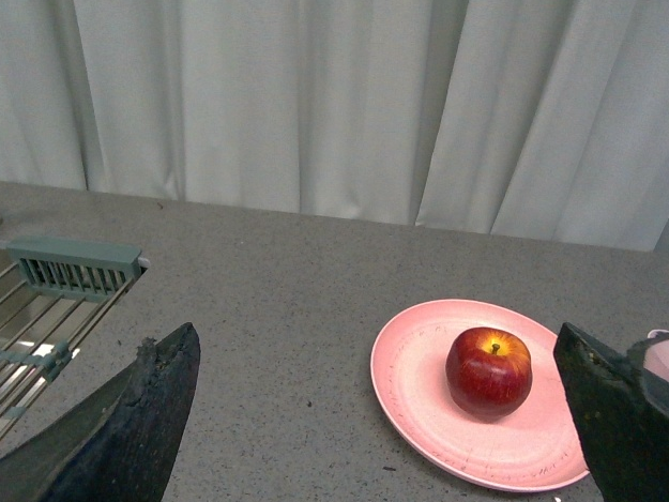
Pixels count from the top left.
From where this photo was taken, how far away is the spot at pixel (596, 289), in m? 0.604 m.
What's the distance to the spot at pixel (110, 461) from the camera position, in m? 0.066 m.
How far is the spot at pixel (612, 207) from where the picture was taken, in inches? 26.3 in.
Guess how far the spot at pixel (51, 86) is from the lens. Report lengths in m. 0.679 m.
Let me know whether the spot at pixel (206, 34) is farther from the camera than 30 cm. Yes.
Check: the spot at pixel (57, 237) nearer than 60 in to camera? Yes.
